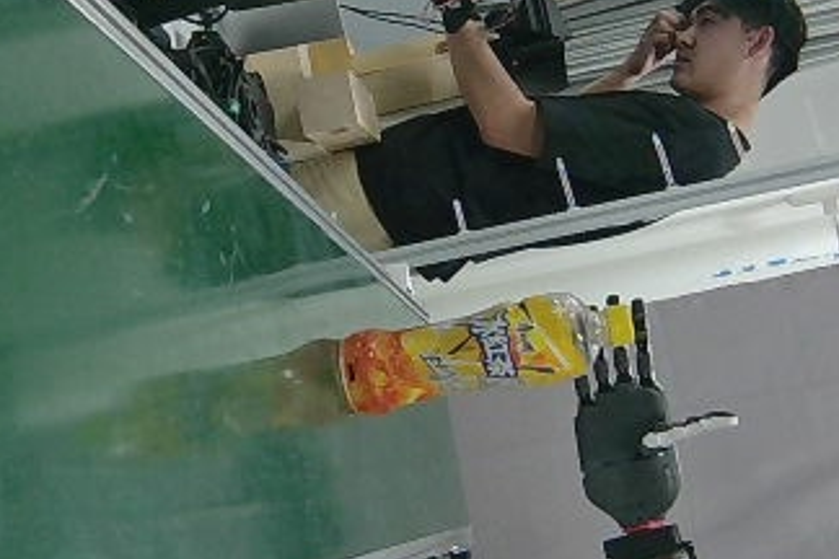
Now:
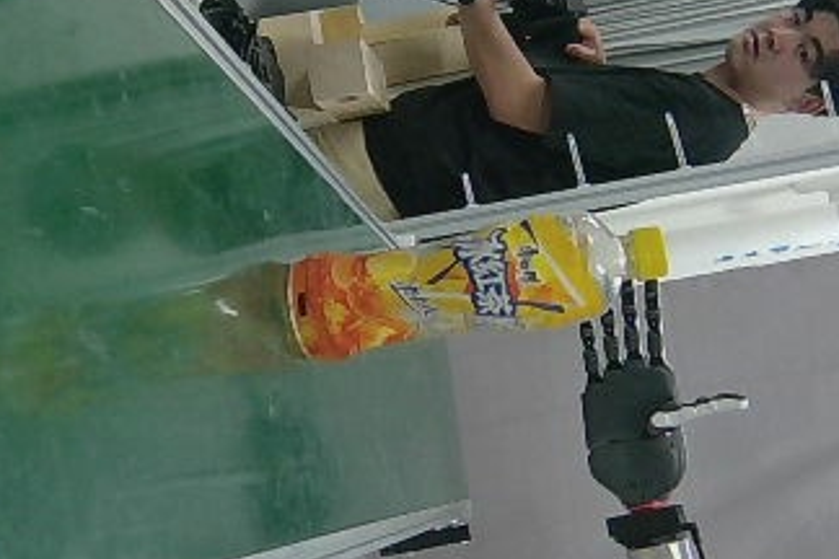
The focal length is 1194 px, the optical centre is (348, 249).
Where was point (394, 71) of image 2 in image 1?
[385, 100]
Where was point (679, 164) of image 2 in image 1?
[668, 184]
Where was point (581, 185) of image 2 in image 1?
[571, 208]
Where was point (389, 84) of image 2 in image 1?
[380, 114]
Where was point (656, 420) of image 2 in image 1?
[648, 441]
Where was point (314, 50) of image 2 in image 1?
[303, 83]
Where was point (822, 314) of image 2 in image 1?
[814, 328]
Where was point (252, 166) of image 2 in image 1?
[231, 210]
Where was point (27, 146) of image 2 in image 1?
out of view
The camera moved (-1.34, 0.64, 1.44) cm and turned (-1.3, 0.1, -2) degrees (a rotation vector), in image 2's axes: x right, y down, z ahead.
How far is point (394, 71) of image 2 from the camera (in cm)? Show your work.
Match in image 1: (385, 100)
Lens distortion: small
Corrected for the turn = (385, 100) rotated by (1.3, -0.1, 2) degrees = (389, 74)
Disparity in x = 389 − 394 = -5 px, too small to triangulate
Depth by eye ≈ 221.9 cm
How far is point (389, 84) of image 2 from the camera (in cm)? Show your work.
Match in image 1: (380, 114)
Lens distortion: small
Corrected for the turn = (380, 114) rotated by (1.3, -0.1, 2) degrees = (383, 88)
Disparity in x = 383 − 389 = -6 px, too small to triangulate
Depth by eye ≈ 221.1 cm
